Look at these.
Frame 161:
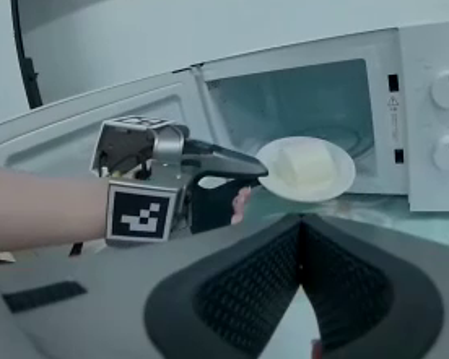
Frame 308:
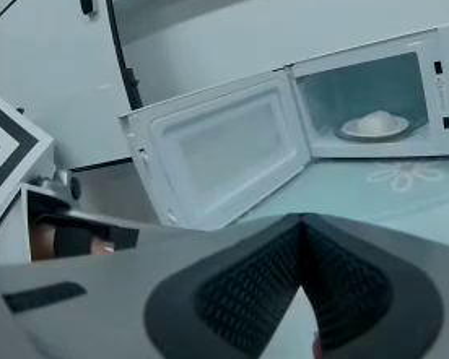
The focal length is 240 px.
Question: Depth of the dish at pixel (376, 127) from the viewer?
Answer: approximately 44.5 centimetres

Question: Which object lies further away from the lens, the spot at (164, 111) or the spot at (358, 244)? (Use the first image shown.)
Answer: the spot at (164, 111)

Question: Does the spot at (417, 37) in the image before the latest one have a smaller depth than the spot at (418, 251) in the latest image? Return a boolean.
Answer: false

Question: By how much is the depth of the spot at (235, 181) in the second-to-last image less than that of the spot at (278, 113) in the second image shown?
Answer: 23.7 centimetres

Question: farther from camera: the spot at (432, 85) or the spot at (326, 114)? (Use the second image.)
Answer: the spot at (326, 114)

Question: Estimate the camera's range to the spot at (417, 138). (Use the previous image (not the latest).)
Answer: approximately 21.9 centimetres

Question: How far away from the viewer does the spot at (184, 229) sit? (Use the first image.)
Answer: approximately 25.2 centimetres

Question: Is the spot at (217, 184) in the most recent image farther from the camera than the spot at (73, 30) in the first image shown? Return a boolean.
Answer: false

